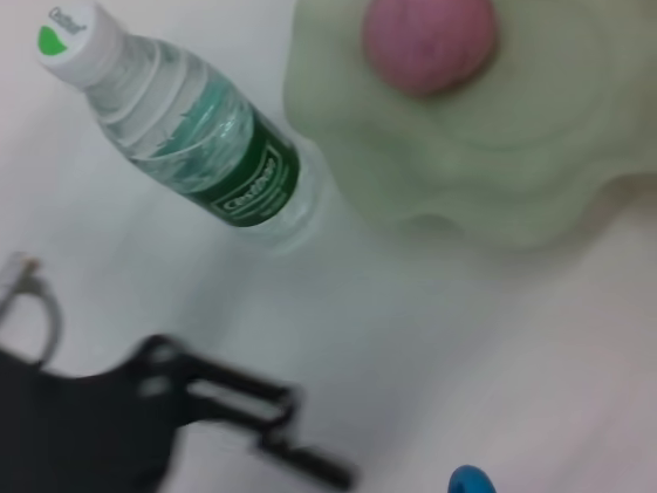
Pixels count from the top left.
d(the fruit plate at pixel (x=528, y=155), the bottle at pixel (x=190, y=130)): 17 centimetres
the bottle at pixel (x=190, y=130) real width: 6 centimetres
